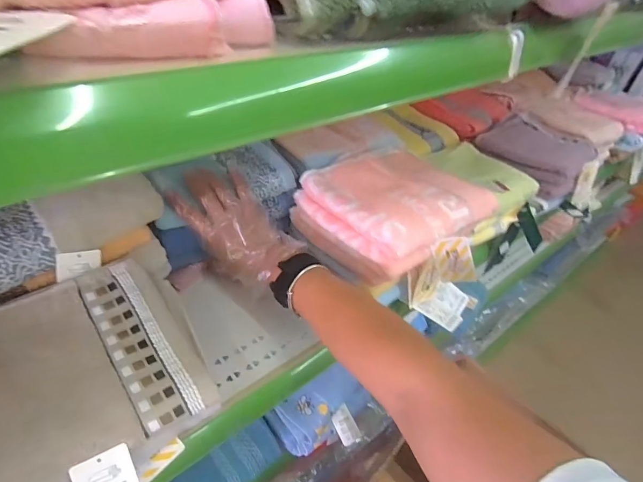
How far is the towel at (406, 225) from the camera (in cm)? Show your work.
Opposite edges: (291, 212), (495, 211)
Real size ≈ 26.6 cm
Apparent size = √((495 − 291)² + (212 − 211)²) = 204 px
Focal length ≈ 370 px
Distance from the camera = focal length × real size ÷ apparent size = 370 × 26.6 ÷ 204 = 48.2 cm
